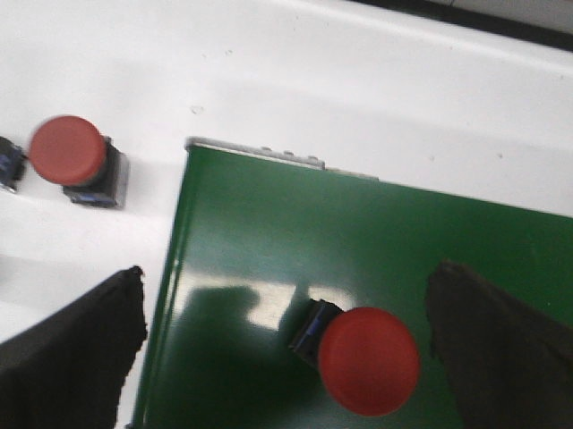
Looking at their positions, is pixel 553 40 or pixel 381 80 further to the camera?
pixel 553 40

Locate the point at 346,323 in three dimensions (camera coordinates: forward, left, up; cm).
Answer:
(16.5, -2.2, -4.8)

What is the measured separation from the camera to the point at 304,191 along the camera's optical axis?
0.247 meters

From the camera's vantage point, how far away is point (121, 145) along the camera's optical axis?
316 millimetres

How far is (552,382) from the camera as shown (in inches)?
2.70

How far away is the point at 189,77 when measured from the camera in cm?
33.3

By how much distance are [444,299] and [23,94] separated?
323mm

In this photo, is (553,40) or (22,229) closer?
(22,229)

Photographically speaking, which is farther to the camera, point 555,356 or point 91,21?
point 91,21

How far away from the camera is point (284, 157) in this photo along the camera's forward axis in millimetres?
249

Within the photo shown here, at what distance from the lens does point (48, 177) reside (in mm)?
233

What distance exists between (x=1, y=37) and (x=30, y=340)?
1.086ft

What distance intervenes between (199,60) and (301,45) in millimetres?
80

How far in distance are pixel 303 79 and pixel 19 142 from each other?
20.9cm

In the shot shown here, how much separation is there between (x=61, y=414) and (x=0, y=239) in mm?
264

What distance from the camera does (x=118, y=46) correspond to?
33.2 cm

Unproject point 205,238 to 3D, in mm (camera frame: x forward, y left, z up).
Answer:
(237, 44, -23)

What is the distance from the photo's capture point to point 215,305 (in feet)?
0.753

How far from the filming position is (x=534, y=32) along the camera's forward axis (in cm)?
36.8

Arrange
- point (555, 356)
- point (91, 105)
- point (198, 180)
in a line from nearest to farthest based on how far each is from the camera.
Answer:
point (555, 356) → point (198, 180) → point (91, 105)

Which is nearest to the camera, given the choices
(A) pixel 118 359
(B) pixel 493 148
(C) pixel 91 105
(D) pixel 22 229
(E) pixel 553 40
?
(A) pixel 118 359

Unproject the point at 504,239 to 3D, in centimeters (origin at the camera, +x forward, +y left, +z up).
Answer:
(25.4, -12.5, -2.5)

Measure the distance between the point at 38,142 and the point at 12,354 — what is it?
0.195 m
